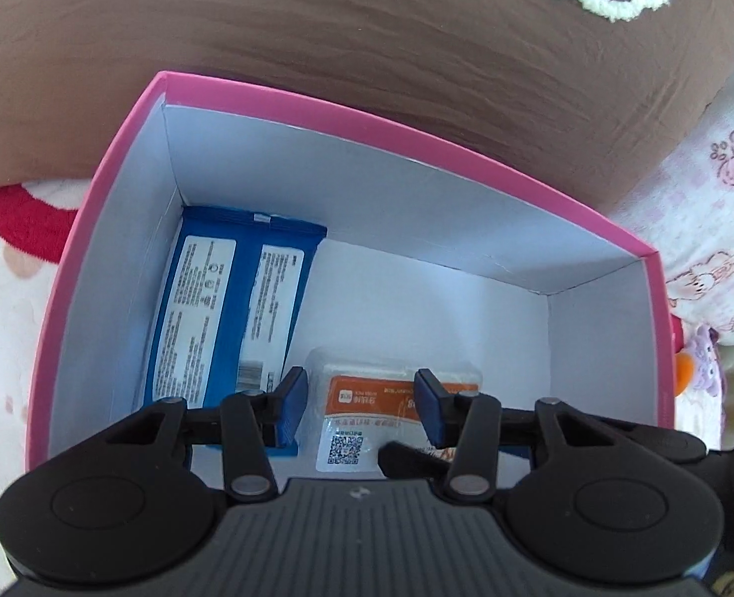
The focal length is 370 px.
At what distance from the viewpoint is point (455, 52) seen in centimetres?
12.9

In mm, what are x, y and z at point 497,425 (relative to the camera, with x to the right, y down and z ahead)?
(33, 32, 87)

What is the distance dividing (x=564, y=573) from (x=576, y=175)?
210 millimetres

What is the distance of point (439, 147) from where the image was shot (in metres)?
0.139

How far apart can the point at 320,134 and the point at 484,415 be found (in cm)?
11.5

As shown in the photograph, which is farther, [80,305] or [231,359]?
[231,359]

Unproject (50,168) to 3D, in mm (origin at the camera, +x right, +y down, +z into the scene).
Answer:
(-187, -76, 150)

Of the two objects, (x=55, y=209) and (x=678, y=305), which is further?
(x=678, y=305)

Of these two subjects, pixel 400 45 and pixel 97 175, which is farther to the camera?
pixel 400 45

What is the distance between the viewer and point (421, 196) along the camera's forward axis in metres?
0.172

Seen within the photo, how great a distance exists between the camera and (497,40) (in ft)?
0.406

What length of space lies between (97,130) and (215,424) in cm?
16.1

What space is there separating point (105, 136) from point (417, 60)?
15.7 cm

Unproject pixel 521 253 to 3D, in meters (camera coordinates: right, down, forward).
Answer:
(0.096, -0.028, 0.218)

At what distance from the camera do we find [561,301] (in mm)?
266

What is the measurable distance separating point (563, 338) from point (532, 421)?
19.7 centimetres

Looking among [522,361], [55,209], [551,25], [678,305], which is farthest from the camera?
[678,305]

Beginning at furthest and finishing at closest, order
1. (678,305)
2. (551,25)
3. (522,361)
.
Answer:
(678,305) → (522,361) → (551,25)

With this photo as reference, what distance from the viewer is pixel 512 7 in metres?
0.111

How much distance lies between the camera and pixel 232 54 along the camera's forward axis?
0.396 feet

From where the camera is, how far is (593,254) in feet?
0.659

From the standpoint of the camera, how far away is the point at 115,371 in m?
0.128

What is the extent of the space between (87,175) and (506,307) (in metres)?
0.298
